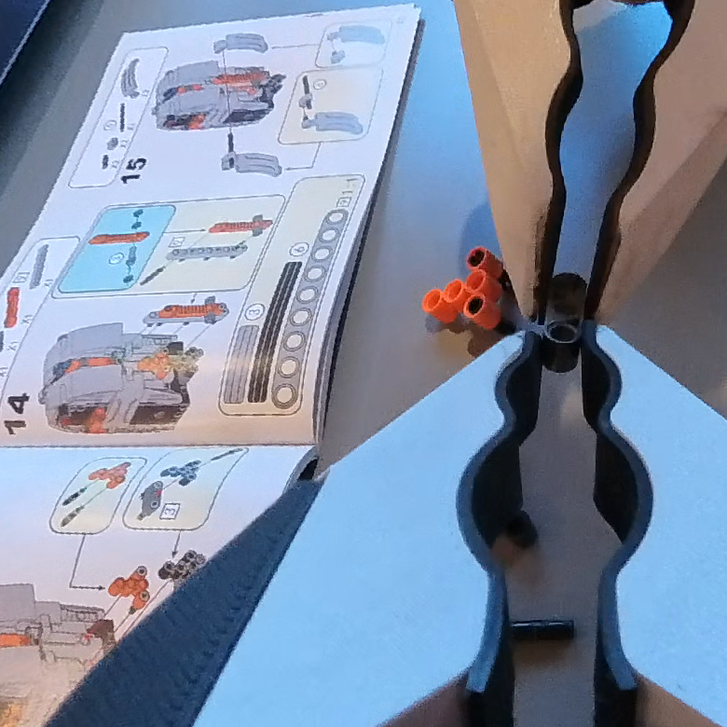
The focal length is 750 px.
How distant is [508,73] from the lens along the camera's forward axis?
5.54 inches

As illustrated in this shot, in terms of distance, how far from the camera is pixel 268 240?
0.258 metres

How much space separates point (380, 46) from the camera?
0.295 m

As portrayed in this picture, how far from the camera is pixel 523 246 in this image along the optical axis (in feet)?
0.480

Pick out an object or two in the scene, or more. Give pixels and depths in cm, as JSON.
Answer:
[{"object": "open instruction booklet", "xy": [175, 246], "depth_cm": 27.2}, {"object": "short black pin", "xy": [541, 628], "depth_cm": 16.6}, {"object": "small black connector", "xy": [561, 340], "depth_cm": 13.8}]
